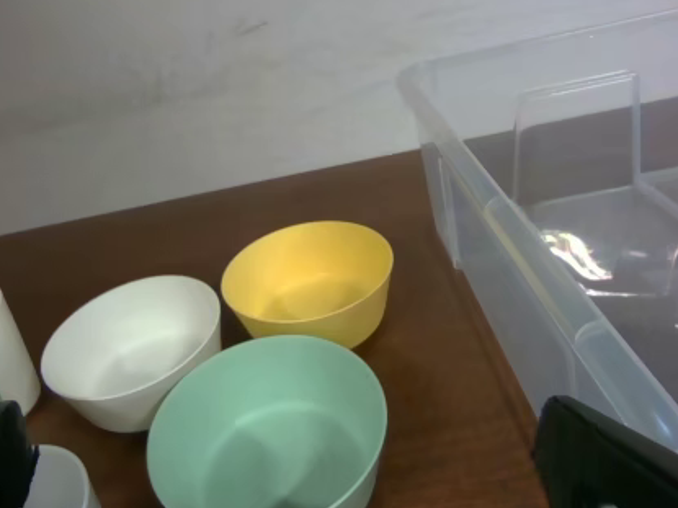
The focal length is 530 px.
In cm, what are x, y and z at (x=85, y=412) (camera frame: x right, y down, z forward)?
(-15.0, 9.4, 30.3)

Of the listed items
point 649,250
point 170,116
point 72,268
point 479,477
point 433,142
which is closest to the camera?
point 479,477

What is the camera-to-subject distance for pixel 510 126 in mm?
444

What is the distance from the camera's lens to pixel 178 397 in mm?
281

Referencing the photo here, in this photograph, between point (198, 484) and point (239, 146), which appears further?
point (239, 146)

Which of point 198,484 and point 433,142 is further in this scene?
point 433,142

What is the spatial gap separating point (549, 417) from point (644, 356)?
25.9cm

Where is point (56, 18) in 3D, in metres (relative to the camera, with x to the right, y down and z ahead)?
(-0.293, -0.244, 0.517)

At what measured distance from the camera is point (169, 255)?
514mm

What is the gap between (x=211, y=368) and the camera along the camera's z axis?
0.296 m

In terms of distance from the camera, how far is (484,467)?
275 mm

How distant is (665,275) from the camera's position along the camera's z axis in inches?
14.56

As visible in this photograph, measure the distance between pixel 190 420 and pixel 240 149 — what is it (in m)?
0.386

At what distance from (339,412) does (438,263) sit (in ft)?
0.562

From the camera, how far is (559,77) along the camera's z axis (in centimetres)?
42.8

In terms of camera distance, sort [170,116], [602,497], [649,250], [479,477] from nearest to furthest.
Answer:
[602,497]
[479,477]
[649,250]
[170,116]

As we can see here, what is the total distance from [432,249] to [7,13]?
0.489m

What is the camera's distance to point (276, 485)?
27.7cm

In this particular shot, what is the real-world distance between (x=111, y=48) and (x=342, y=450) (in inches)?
18.67

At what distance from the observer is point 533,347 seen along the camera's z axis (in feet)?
0.893

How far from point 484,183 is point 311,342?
0.125m

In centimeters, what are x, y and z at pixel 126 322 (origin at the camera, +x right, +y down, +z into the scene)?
(-15.7, 5.1, 37.9)

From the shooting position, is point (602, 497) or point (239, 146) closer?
point (602, 497)
